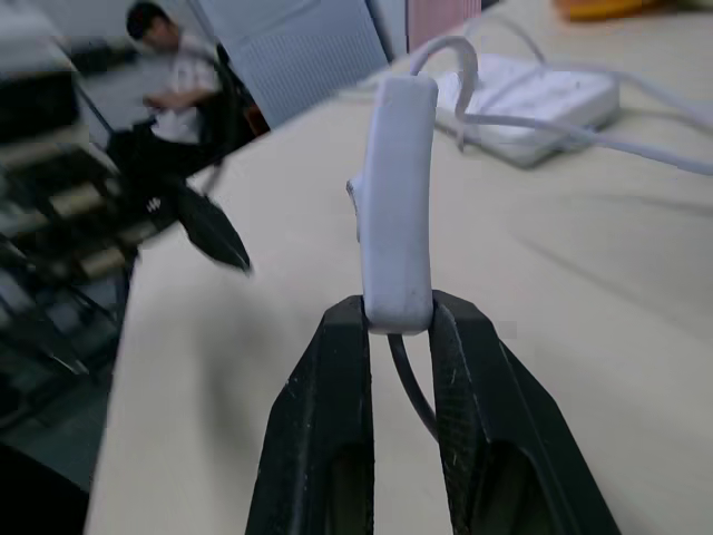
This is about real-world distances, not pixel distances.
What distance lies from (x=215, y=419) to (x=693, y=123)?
1.124ft

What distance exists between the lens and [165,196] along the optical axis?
0.728 ft

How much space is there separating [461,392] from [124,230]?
194mm

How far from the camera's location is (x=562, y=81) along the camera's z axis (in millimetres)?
324

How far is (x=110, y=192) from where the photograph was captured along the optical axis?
201mm

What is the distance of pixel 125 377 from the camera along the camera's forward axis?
0.33 meters

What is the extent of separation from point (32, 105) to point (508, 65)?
1.178 ft

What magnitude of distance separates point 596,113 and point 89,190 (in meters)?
0.31

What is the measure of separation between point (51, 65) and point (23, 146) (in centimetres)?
3.4

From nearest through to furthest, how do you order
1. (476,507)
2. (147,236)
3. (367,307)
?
(476,507) → (367,307) → (147,236)

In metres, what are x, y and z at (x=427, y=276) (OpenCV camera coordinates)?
(0.016, 0.002, 0.090)

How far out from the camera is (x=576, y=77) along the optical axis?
0.32m

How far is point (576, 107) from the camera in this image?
0.29 metres

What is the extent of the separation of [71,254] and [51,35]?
9.1 centimetres

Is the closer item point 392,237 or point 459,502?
point 459,502

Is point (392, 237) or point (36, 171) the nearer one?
point (392, 237)

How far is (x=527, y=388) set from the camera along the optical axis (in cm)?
6.6

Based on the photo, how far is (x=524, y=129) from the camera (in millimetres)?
306

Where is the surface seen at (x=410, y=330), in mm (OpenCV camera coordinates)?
(12, 13, 90)

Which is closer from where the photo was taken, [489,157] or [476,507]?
[476,507]

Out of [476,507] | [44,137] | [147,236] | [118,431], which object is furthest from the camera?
[118,431]

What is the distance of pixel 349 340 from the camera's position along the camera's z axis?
0.244 ft

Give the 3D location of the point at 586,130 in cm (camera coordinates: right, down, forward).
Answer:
(16.0, -9.3, 29.6)
